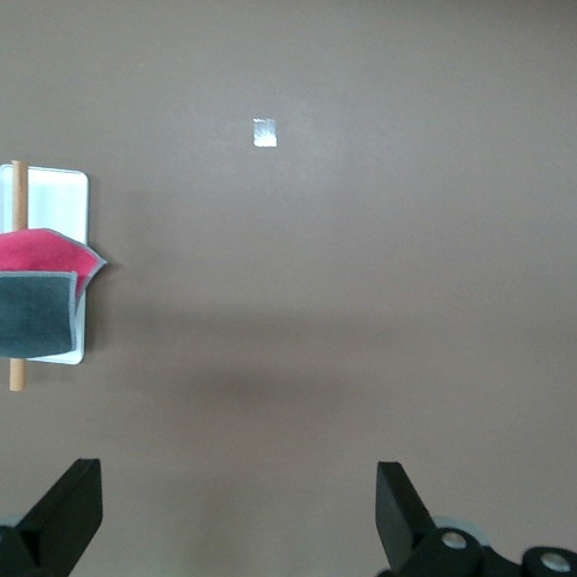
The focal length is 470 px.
- How should the TCP move, along its own three axes, to reach the grey fabric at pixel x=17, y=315? Use centimetres. No need to be exact. Number only. Use signs: + is left and down and forward.
= [25, -1, 31]
